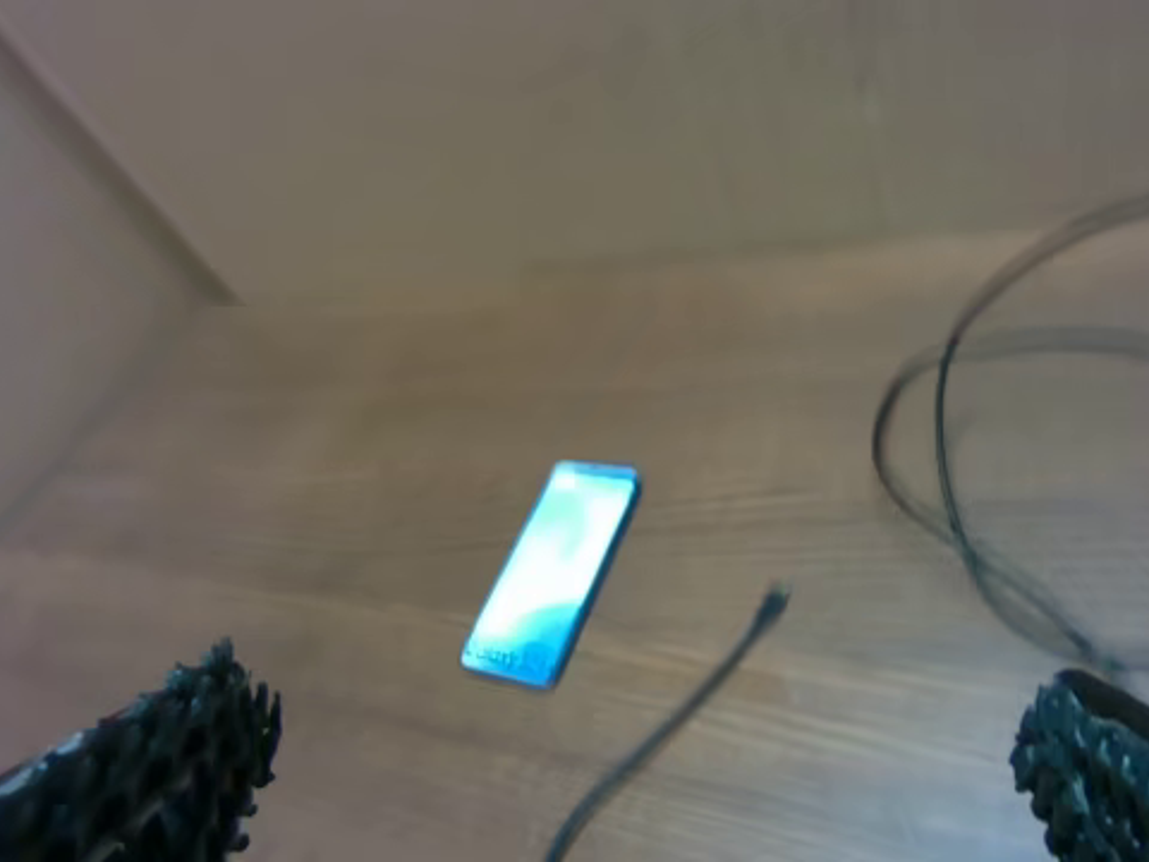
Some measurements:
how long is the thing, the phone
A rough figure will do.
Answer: approximately 169 mm
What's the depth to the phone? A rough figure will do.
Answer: approximately 519 mm
